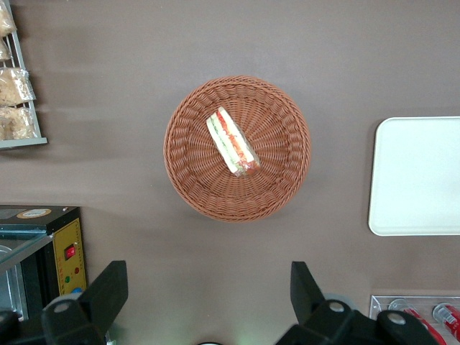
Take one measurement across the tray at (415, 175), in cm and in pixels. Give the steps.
Real size ≈ 26.4 cm
Opposite edges: (414, 118), (414, 234)
Size in the image = 234 - 118 = 116 px
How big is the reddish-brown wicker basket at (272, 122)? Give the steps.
Real size ≈ 29.3 cm
Opposite edges: (185, 200), (289, 97)
Size in the image = sqrt((289 - 185)^2 + (200 - 97)^2) = 146 px
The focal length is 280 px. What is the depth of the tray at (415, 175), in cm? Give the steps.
Distance = focal length * real size / size in the image = 280 * 26.4 / 116 = 63.7 cm
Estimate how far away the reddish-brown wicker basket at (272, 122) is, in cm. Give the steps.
Distance = focal length * real size / size in the image = 280 * 29.3 / 146 = 56.2 cm
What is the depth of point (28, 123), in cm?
57.9
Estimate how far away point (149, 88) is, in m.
0.591
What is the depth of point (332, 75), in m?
0.576
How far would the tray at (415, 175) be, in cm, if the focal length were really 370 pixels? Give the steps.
Distance = focal length * real size / size in the image = 370 * 26.4 / 116 = 84.2 cm
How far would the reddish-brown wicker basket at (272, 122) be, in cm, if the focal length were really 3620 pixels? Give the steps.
Distance = focal length * real size / size in the image = 3620 * 29.3 / 146 = 726.5 cm
